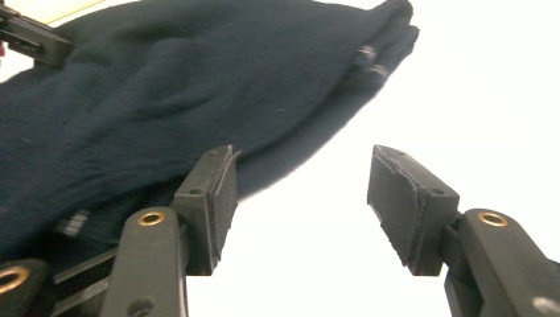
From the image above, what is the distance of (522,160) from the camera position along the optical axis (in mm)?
174

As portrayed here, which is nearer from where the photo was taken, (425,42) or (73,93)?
(73,93)

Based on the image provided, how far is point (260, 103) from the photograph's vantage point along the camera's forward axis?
0.198 metres

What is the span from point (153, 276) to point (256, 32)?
0.227 m

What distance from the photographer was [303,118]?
18.9 centimetres

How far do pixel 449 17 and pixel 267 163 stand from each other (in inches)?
10.87

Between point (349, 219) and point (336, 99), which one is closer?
point (349, 219)

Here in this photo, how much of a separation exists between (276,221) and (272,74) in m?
0.108

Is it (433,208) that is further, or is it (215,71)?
(215,71)

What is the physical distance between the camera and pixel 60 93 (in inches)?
8.75

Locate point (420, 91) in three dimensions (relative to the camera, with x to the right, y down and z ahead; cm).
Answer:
(11.1, -5.2, 22.5)

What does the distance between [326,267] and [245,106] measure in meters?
0.116

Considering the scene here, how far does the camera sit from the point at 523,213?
152 millimetres

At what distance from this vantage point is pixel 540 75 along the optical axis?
0.229m

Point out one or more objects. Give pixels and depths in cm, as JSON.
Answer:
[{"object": "garment", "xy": [165, 85], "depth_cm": 21.4}]

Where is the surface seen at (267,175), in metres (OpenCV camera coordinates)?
(-0.007, 0.010, 0.176)

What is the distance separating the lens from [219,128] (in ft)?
0.621

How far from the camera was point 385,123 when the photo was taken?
0.667 feet
